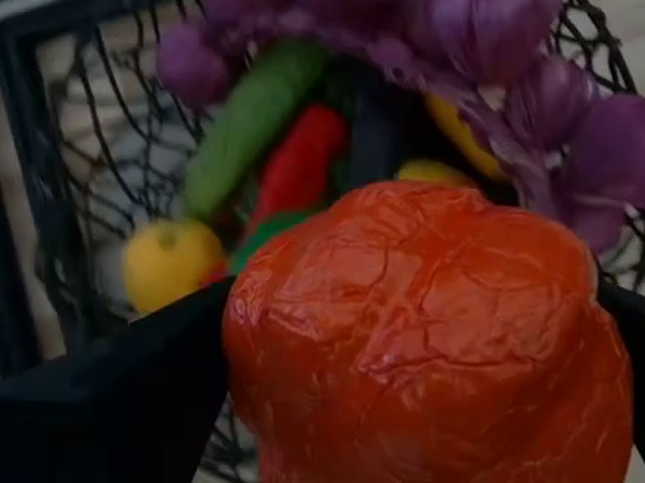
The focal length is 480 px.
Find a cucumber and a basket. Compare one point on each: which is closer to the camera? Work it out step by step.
Cucumber: pixel (273, 90), depth ≈ 25.9 cm
Basket: pixel (108, 139), depth ≈ 34.4 cm
Compare the depths: 25.9 < 34.4
Closer to the camera: cucumber
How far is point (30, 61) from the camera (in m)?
0.346
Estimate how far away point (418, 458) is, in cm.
6.6
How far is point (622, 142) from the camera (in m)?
0.183
